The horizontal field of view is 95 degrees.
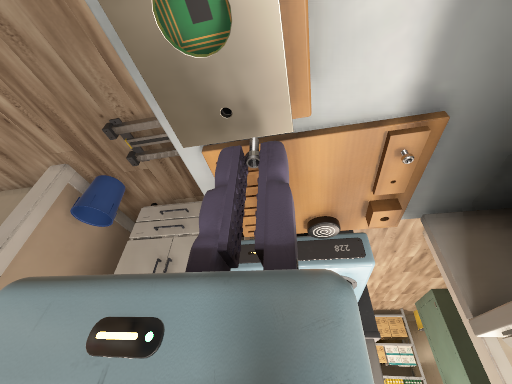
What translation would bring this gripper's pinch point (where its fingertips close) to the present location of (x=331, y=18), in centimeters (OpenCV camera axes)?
(4.4, -8.9, 2.9)

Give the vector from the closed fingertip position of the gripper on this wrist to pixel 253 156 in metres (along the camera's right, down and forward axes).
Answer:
(-0.004, 0.001, -0.005)

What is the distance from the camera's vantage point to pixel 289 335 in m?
0.048

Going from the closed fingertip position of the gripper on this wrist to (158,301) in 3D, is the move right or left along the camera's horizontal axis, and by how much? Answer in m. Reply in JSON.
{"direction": "left", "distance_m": 0.027}

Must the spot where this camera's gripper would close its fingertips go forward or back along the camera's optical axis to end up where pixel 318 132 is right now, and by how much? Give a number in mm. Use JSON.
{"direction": "forward", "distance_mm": 88}

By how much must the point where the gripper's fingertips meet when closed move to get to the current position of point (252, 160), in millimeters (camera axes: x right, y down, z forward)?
(-5, 3, 0)

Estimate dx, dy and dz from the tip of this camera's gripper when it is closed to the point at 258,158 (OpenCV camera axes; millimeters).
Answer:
(-2, 2, -4)

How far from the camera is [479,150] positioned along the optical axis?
22.1 centimetres

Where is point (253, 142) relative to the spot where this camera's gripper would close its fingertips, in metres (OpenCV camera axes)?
(-0.004, -0.007, 0.004)

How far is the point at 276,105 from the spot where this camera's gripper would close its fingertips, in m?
0.026

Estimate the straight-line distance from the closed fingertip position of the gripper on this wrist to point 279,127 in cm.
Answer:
2.3

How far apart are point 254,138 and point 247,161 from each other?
0.054 ft

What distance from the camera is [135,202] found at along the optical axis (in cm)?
181.0

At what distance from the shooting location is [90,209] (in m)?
1.590

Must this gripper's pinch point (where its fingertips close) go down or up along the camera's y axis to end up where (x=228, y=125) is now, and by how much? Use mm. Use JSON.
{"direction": "up", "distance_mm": 18}

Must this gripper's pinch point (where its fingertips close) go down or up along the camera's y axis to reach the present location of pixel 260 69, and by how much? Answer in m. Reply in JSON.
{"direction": "up", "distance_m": 0.037}

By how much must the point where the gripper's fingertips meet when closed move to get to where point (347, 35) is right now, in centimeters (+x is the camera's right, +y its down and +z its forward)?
(5.6, -8.3, 3.5)

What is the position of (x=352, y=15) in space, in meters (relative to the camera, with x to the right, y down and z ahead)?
(0.059, -0.108, 0.145)
